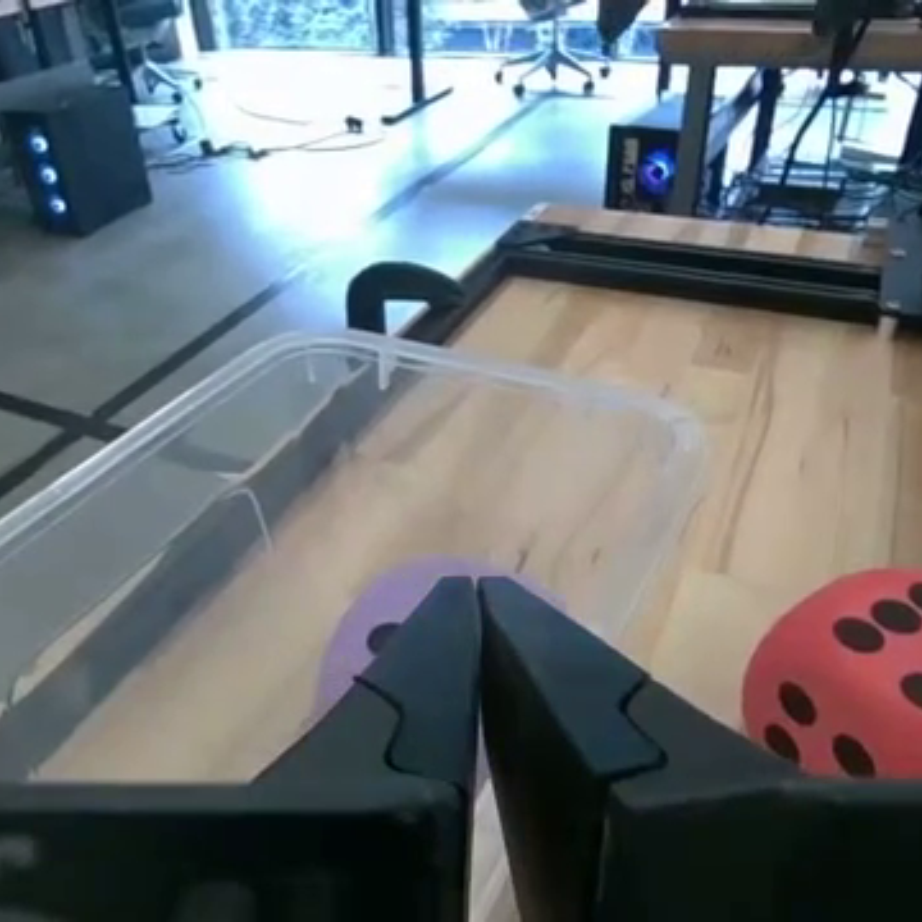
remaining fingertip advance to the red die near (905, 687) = 137 millimeters
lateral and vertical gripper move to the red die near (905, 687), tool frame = right: 156 millimeters, down: 107 millimeters
